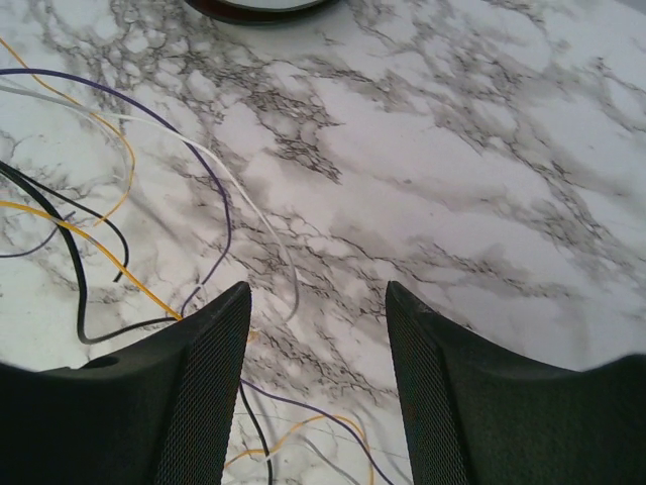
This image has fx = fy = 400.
Question: How far from the camera would you say point (600,161) is?
A. 0.212m
B. 0.723m
C. 0.480m
D. 0.319m
Answer: D.

Question: distance from camera to point (468,400)?
A. 0.067m
B. 0.117m
Answer: A.

Question: How far back from the lens is point (468,63)?
A. 1.079m
B. 0.621m
C. 0.206m
D. 0.358m
Answer: D.

Question: I'm wondering how far point (468,400) is from point (520,56).
A. 0.272m
B. 0.383m
Answer: B.

